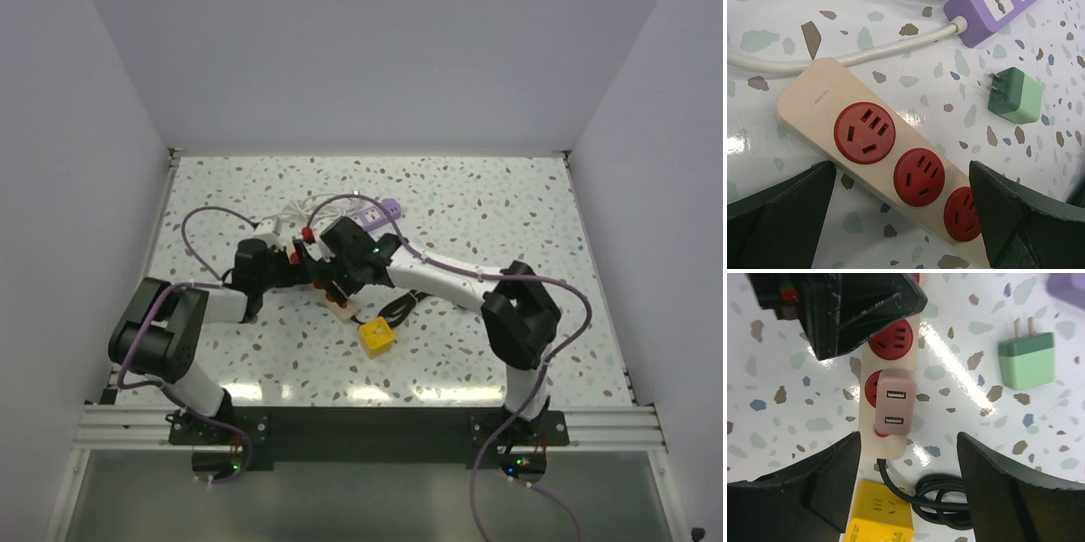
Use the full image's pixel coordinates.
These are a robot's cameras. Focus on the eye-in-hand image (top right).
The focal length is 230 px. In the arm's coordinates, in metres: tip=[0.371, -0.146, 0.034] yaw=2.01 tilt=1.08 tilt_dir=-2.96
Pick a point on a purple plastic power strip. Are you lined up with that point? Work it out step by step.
Purple plastic power strip: at (999, 6)
Where the gripper would land if lowered straight down: (901, 166)
Gap right in the image ≈ 0.092 m
Gap up in the image ≈ 0.141 m
Image right, in the arm's axes = (cos(yaw), sin(yaw)) = (cos(2.01), sin(2.01)) = (-0.425, 0.905)
Image up, in the arm's axes = (-sin(yaw), cos(yaw)) = (-0.905, -0.425)
Move = gap right × image right + gap up × image up = 0.092 × (-0.425, 0.905) + 0.141 × (-0.905, -0.425) = (-0.167, 0.023) m
Goal = tip + move = (0.371, -0.146) + (-0.167, 0.023) = (0.204, -0.123) m
Distance to move = √((-0.167)² + 0.023²) = 0.169 m
Lined up (within 0.02 m)? 0.169 ≥ 0.02, so no
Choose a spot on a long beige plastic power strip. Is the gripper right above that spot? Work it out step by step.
Long beige plastic power strip: at (809, 98)
Where the gripper would land if lowered straight down: (901, 166)
Gap right in the image ≈ -0.057 m
Gap up in the image ≈ 0.034 m
Image right, in the arm's axes = (cos(yaw), sin(yaw)) = (cos(2.01), sin(2.01)) = (-0.425, 0.905)
Image up, in the arm's axes = (-sin(yaw), cos(yaw)) = (-0.905, -0.425)
Move = gap right × image right + gap up × image up = -0.057 × (-0.425, 0.905) + 0.034 × (-0.905, -0.425) = (-0.007, -0.066) m
Goal = tip + move = (0.371, -0.146) + (-0.007, -0.066) = (0.364, -0.212) m
Distance to move = √((-0.007)² + (-0.066)²) = 0.066 m
Lined up (within 0.02 m)? 0.066 ≥ 0.02, so no
